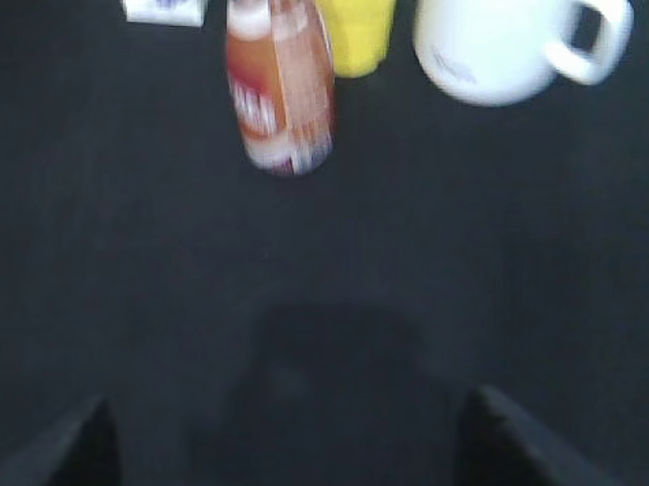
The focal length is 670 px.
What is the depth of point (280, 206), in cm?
38.2
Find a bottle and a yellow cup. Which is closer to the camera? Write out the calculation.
Bottle: pixel (280, 62), depth ~ 32.6 cm
Yellow cup: pixel (358, 23), depth ~ 38.4 cm
Compare the depths: 32.6 < 38.4
Closer: bottle
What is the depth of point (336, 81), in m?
0.412
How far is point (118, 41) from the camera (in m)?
0.436
